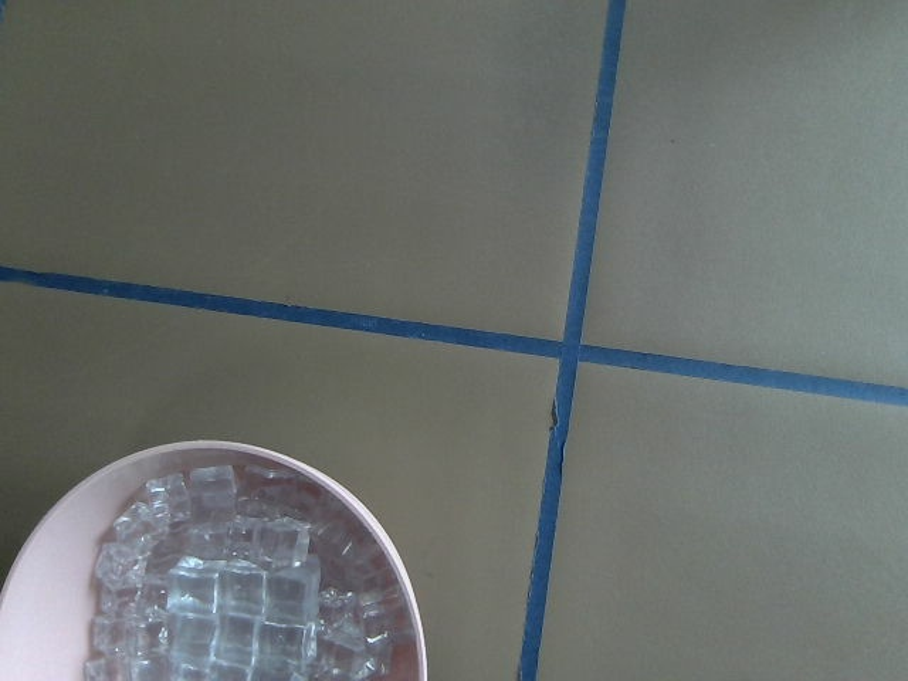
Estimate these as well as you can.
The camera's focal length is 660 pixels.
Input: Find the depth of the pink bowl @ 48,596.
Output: Somewhere near 32.6 cm.
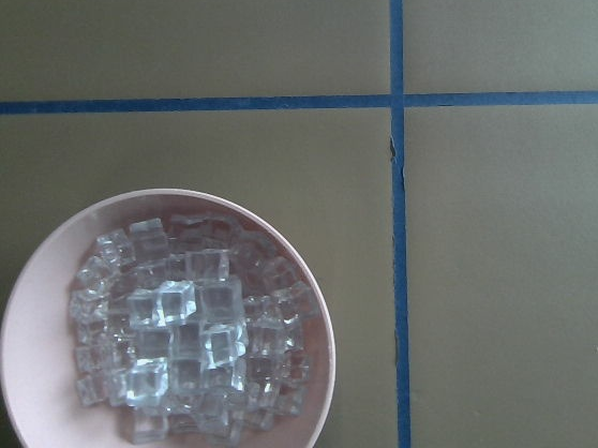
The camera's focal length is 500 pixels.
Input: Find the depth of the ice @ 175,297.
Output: Somewhere near 32.6 cm.
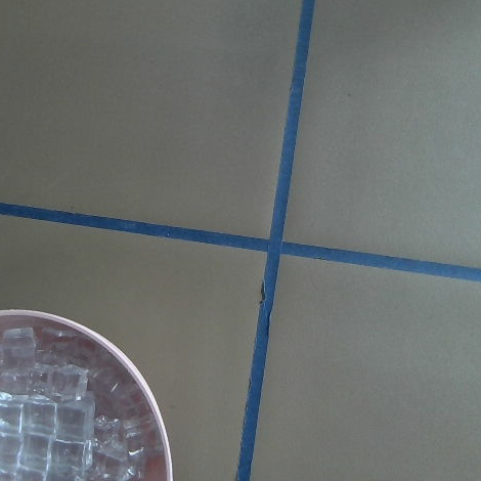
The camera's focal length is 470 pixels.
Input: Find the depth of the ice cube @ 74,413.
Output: Somewhere near 33.6 cm.
